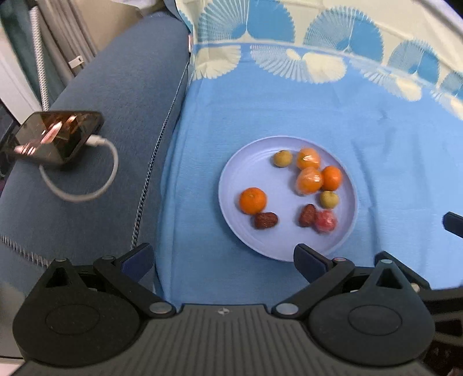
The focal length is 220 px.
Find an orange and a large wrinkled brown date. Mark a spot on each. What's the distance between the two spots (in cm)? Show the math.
Orange: pixel (253, 199), depth ≈ 27.6 cm
Large wrinkled brown date: pixel (262, 219), depth ≈ 26.9 cm
Gap across the image ≈ 2.9 cm
Depth gap = 27.6 - 26.9 = 0.7 cm
Total distance = √(gap across the image² + depth gap²) = √(2.9² + 0.7²) = 3.0 cm
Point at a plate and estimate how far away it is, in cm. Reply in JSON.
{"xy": [251, 167], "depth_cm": 32.2}
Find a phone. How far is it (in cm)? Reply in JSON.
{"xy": [50, 137], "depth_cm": 17.5}
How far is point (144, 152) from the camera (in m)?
0.284
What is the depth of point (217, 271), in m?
0.259
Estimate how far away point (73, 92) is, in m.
0.240
